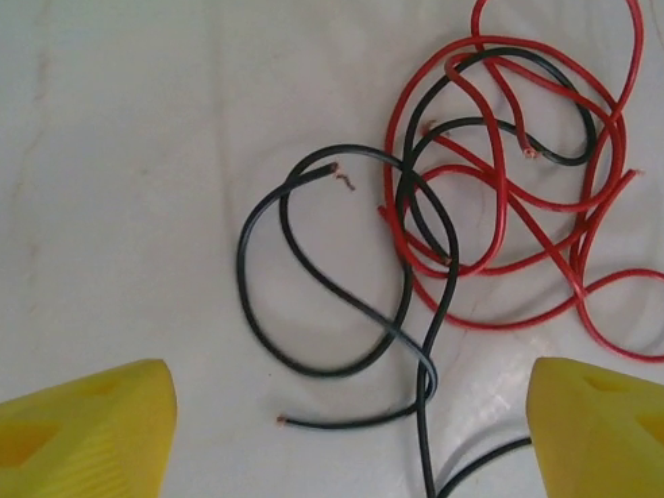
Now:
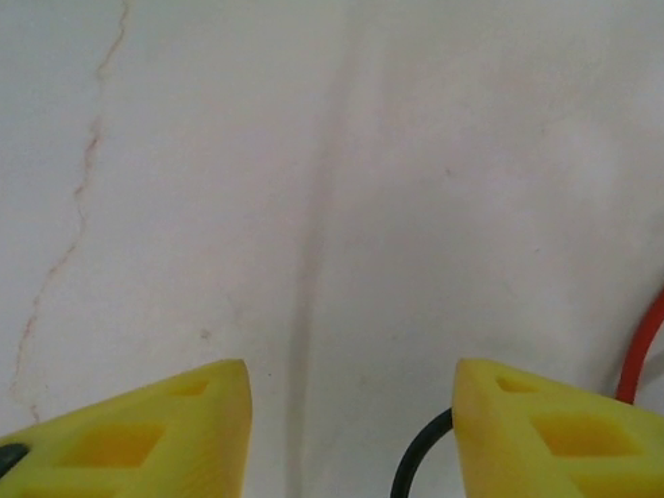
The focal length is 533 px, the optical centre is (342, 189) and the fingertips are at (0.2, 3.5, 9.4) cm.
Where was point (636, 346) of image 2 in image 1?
[391, 124]
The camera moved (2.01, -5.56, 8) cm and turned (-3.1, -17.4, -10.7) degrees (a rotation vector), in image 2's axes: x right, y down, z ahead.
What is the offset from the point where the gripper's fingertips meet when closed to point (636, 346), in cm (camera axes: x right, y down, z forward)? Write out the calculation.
Same point in image 1: (391, 124)
Lens distortion: small
With the camera's turn undone = (391, 124) rotated by (3.1, 17.4, 10.7) degrees = (580, 115)
Parallax in y = 115 - 346 = -231 px
Pixels from centre = 115 - 189 = -74 px
Depth = (focal length * move down - pixels from centre * move ahead) / parallax = (533 * (-5.56) - (-74) * 8) / (-231) = (-2963.48 - (-592)) / (-231) = -2371.48 / (-231) = 10.3 cm
Right of the camera = (x - centre x) * depth / focal length = (636 - 342) * 10.3 / 533 = 5.7 cm
Down from the camera = (y - centre y) * depth / focal length = (346 - 189) * 10.3 / 533 = 3.0 cm
From the fingertips = (right, down, depth) - fingertips = (5.7, 3.0, 10.3) - (0.2, 3.5, 9.4) = (5.5, -0.5, 0.9) cm
Between the fingers? no
